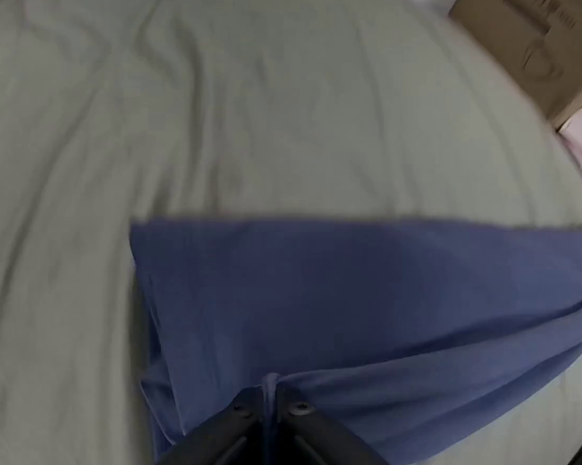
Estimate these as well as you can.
(1) How far into the scene is point [61, 310], counting from the camera (mm)? No need to be exact. Write numbers in words.
Solution: one hundred twenty-eight millimetres
(2) What's the camera's distance to point [71, 37] (mm)? No need to be exact. Write numbers in words.
Solution: two hundred thirty-four millimetres
(3) Is it point [47, 164] or point [116, 322] that's farther from the camera?
Solution: point [47, 164]
(4) Point [52, 406] is how far from the camera (mm)? No need to be exact. Write numbers in words.
Solution: one hundred four millimetres
(5) Find the depth of point [127, 65]. Use mm. No need to be exact. Write numbers in words.
Solution: two hundred twenty-four millimetres
(6) From point [116, 322], how far is point [63, 235] (mm)? No need to be exact. Write numbers in words.
Solution: sixty-four millimetres
